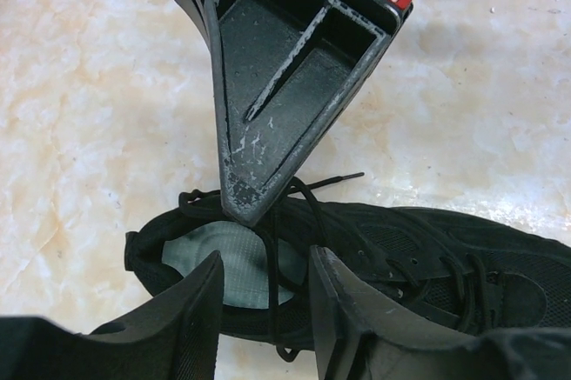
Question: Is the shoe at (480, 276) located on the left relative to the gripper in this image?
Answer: no

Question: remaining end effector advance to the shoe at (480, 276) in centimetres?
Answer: 1.1 cm

